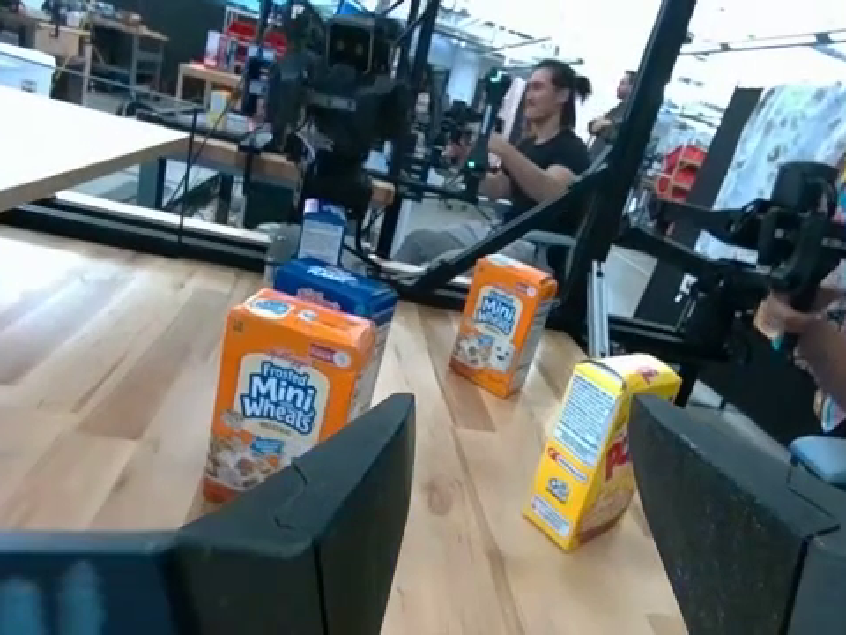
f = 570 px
Seen in the photo, is the orange box at (x=512, y=297) positioned left or right of the blue cereal box at (x=319, y=283)?
Right
Keeping the gripper fixed, which way in the image must the yellow cereal box at (x=582, y=494) be moved to line up with it: left or right?
Left
Compared with the orange box at (x=512, y=297), is the blue cereal box at (x=319, y=283) farther from the camera or closer to it?
Closer
Considering only the image's vertical axis, to reach the yellow cereal box at (x=582, y=494), which way does the blue cereal box at (x=319, y=283) need to move?
Down
Along the camera's depth axis, is the orange box at (x=512, y=297) farther or closer than the yellow cereal box at (x=582, y=494)?
Farther
Toward the yellow cereal box at (x=582, y=494), does the orange box at (x=512, y=297) need to move up or down in the image?
Down
